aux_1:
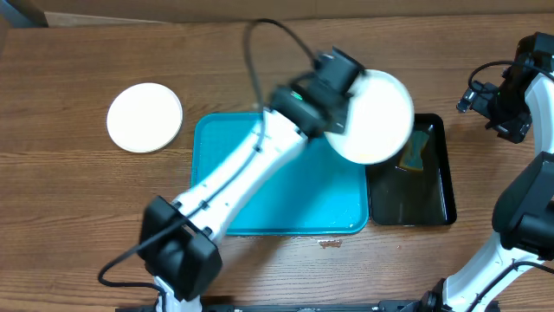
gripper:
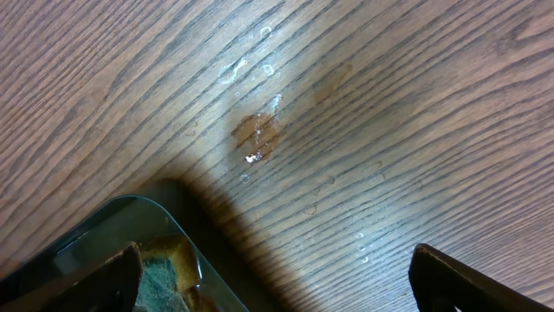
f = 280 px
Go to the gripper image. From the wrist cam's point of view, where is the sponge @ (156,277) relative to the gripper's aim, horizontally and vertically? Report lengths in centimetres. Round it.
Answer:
8cm to the left / 8cm down
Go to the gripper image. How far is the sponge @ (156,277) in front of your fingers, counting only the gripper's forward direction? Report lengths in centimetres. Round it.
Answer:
6cm
